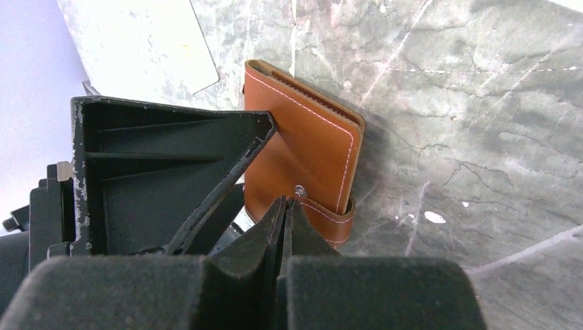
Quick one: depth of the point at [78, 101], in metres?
Depth: 0.109 m.
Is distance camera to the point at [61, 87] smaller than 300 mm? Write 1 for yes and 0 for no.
0
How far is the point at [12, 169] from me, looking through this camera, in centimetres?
Its depth is about 54.9 cm.
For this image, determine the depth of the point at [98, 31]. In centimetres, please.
About 36.5 cm.
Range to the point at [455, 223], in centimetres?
11.6 cm, roughly.
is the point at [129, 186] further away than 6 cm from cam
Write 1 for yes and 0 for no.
1
